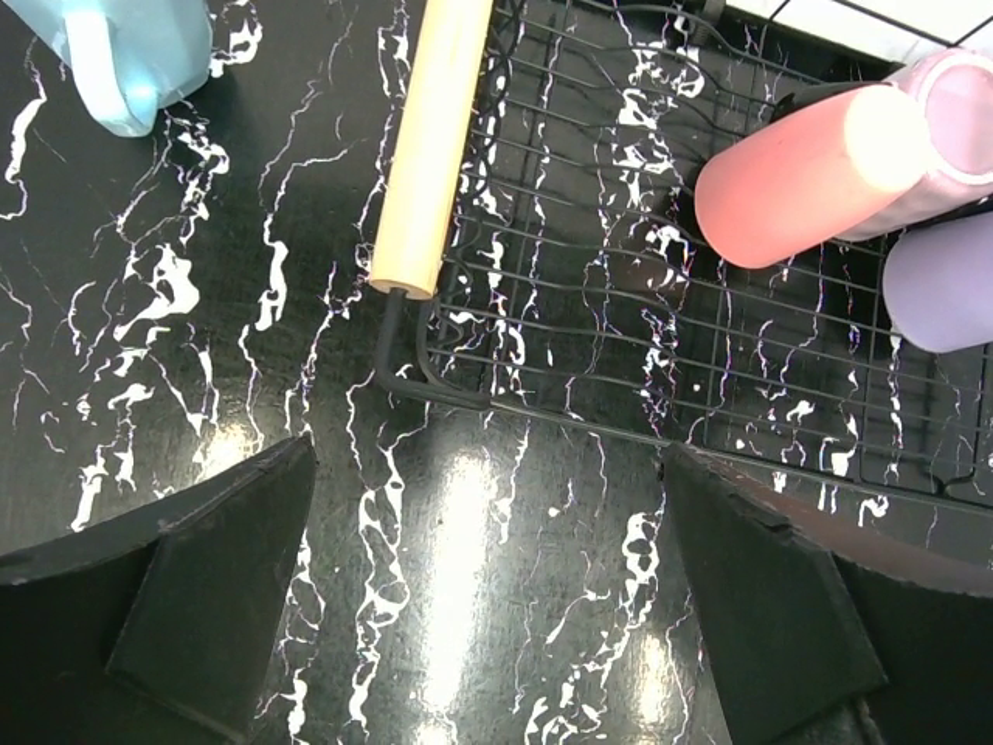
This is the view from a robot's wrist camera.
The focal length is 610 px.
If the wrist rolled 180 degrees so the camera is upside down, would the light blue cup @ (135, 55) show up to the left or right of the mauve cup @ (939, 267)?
right
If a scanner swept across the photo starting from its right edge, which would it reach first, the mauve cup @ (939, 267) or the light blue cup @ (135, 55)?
the mauve cup
